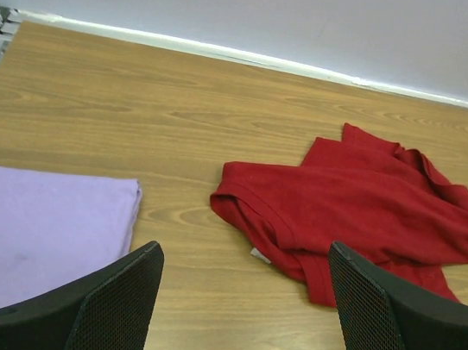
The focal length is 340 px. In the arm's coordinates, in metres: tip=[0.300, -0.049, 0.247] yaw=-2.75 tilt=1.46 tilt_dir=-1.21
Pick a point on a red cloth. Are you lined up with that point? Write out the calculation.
Red cloth: pixel (371, 194)
Where the gripper would land if lowered straight down: (193, 347)
Offset right in the image ≈ 0.203 m
Offset up in the image ≈ 0.185 m
Image right, in the arm's axes = (cos(yaw), sin(yaw)) = (cos(-2.75), sin(-2.75)) = (-0.924, -0.382)
Image up, in the arm's axes = (-sin(yaw), cos(yaw)) = (0.382, -0.924)
Move = offset right × image right + offset up × image up = 0.203 × (-0.924, -0.382) + 0.185 × (0.382, -0.924) = (-0.117, -0.248) m
Goal = tip + move = (0.300, -0.049) + (-0.117, -0.248) = (0.183, -0.297) m
Length of the move = √((-0.117)² + (-0.248)²) = 0.274 m
Lined up (within 0.02 m)? 0.274 ≥ 0.02, so no
